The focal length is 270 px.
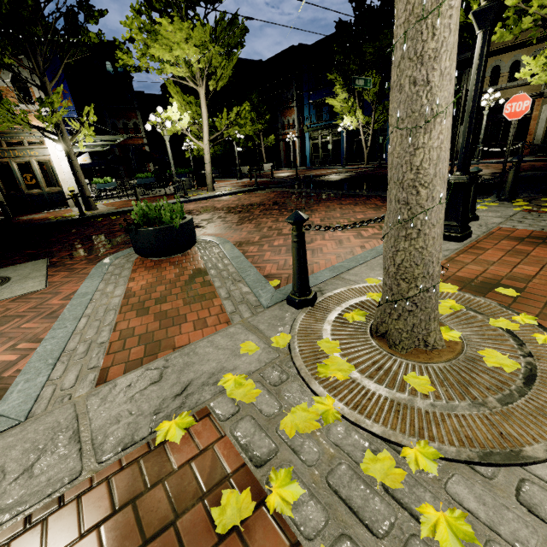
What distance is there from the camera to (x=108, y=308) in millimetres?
2959

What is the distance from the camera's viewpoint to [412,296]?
5.65ft

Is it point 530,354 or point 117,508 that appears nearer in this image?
point 117,508

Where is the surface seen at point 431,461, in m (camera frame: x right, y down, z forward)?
(0.70, 0.84, 1.22)

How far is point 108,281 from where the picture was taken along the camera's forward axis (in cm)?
369

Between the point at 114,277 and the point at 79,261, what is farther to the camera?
the point at 79,261

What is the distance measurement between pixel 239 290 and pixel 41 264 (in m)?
4.58

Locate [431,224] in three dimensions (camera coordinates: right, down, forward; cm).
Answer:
(92, -29, 160)

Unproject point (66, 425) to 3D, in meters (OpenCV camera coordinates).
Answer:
(-1.22, 0.89, 1.60)

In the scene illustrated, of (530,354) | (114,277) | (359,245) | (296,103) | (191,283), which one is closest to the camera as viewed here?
(530,354)

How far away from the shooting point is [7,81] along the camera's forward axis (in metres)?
11.1

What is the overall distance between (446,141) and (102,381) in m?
2.66

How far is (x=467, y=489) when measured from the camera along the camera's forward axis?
1.12 m

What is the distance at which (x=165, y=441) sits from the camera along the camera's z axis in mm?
1488

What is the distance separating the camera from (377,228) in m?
5.37

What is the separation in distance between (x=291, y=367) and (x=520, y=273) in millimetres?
2760

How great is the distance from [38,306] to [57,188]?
1276 cm

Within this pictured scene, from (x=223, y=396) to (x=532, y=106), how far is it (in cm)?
2450

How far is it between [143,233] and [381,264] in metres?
3.39

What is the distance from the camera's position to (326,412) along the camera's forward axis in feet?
4.93

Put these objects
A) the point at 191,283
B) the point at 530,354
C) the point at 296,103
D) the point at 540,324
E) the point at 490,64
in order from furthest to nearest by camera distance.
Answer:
the point at 296,103 → the point at 490,64 → the point at 191,283 → the point at 540,324 → the point at 530,354

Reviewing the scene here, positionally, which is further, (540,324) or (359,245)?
(359,245)

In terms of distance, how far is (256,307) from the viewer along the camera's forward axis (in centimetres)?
267
